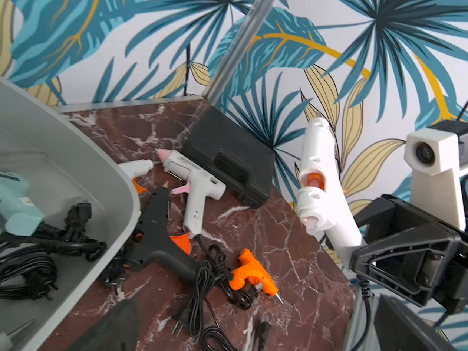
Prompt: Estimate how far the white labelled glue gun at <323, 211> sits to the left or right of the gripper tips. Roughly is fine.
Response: Right 5cm

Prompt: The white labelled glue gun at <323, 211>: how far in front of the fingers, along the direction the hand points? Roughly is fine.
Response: 8cm

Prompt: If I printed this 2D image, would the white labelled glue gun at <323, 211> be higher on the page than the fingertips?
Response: Yes

